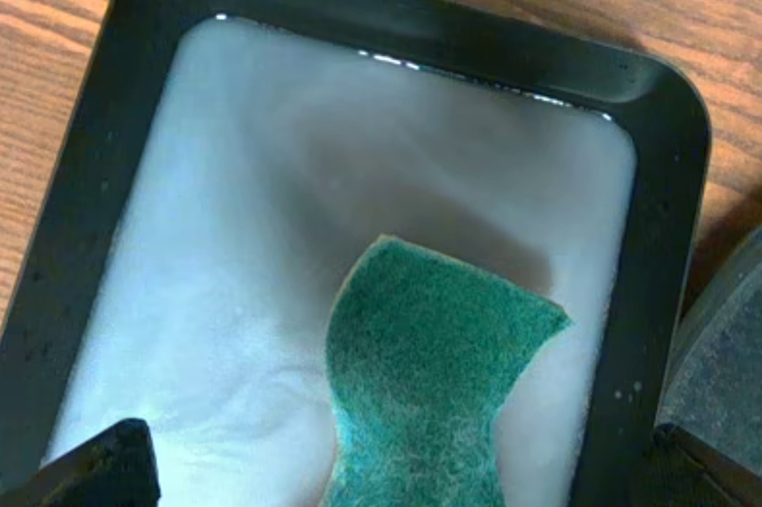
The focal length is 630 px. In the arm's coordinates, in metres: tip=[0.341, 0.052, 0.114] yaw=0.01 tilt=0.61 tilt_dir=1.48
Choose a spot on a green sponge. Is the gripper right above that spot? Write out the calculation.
Green sponge: at (439, 329)
Spot straight below the gripper: (372, 394)
Offset right in the image ~ 0.019 m
Offset up in the image ~ 0.019 m
Image right, in the arm's axes = (cos(yaw), sin(yaw)) = (cos(0.01), sin(0.01)) = (1.000, 0.010)
Image up, in the arm's axes = (-sin(yaw), cos(yaw)) = (-0.010, 1.000)
Move = offset right * image right + offset up * image up = 0.019 * (1.000, 0.010) + 0.019 * (-0.010, 1.000) = (0.019, 0.019) m
Target = tip + move = (0.341, 0.052) + (0.019, 0.019) = (0.360, 0.071) m
Distance to move = sqrt(0.019**2 + 0.019**2) = 0.027 m
Lined up (within 0.02 m)? 0.027 >= 0.02, so no
